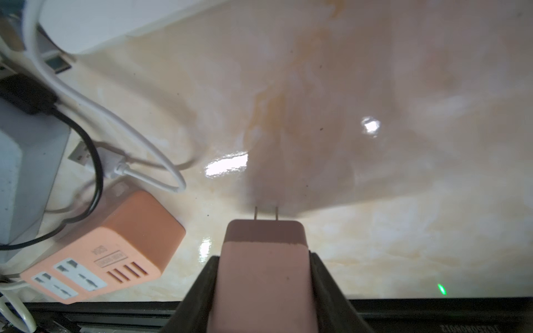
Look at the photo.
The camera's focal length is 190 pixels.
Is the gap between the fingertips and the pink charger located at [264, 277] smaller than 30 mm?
yep
